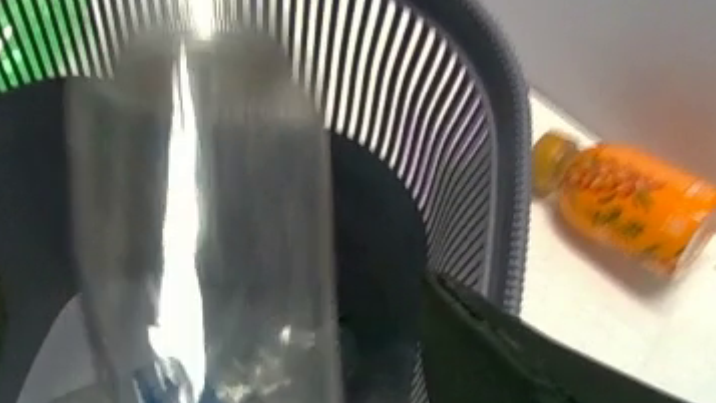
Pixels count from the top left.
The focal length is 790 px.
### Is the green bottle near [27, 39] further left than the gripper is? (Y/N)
Y

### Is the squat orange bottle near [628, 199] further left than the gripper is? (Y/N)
N

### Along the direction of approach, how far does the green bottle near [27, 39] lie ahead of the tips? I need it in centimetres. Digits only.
18

